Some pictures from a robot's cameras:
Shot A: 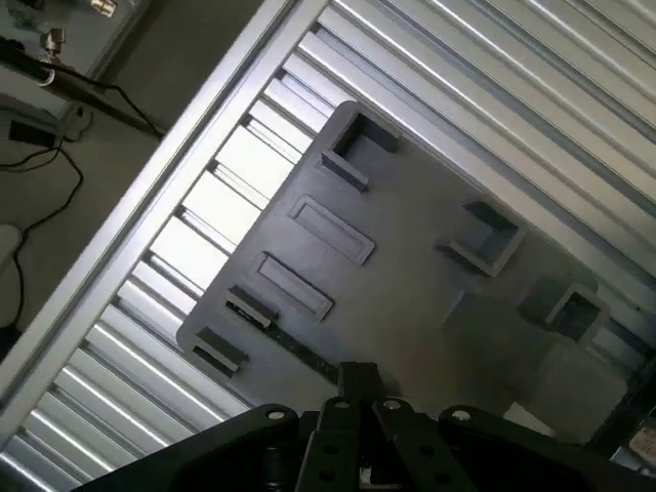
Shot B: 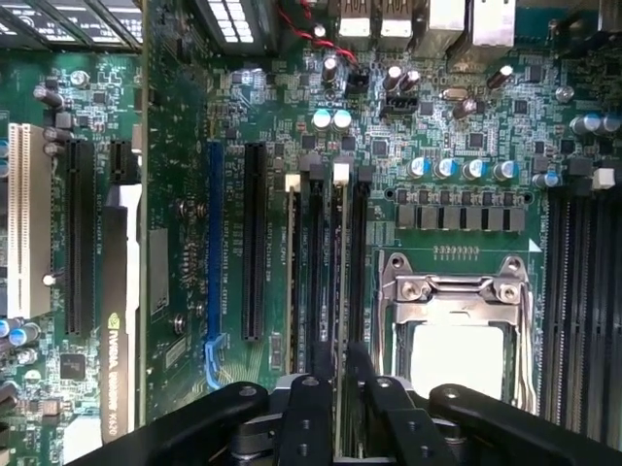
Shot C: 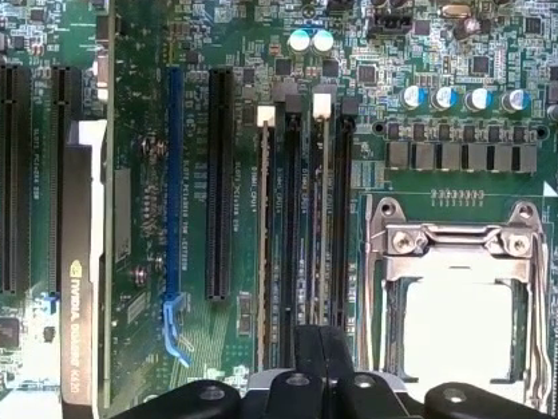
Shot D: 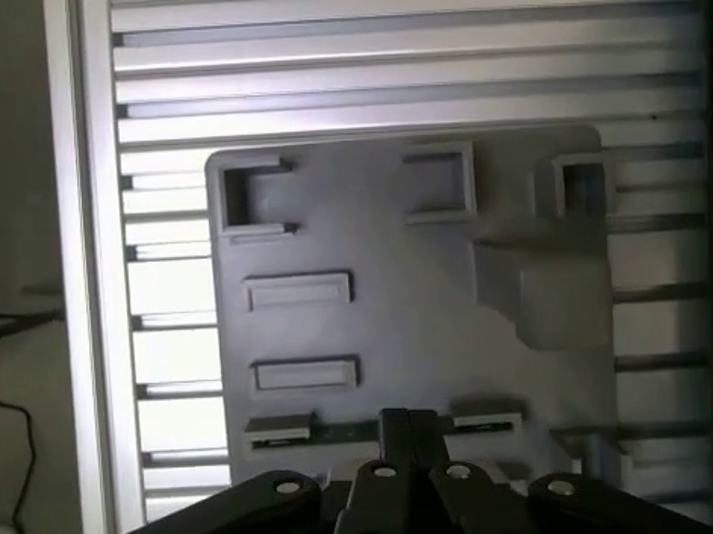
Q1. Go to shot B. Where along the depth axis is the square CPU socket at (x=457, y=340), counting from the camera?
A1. 0.177 meters

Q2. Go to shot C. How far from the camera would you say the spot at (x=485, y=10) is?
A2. 0.207 meters

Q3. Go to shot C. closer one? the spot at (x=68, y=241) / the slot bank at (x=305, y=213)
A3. The spot at (x=68, y=241)

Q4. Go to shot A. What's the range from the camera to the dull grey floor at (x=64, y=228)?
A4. 1.155 meters

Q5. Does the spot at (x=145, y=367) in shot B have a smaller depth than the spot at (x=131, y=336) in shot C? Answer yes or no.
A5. Yes

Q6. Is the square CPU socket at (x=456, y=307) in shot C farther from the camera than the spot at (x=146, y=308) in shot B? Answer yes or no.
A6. Yes

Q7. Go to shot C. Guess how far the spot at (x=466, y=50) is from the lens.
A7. 0.208 meters

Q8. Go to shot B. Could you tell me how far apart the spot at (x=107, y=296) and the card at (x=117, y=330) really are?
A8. 0.010 meters

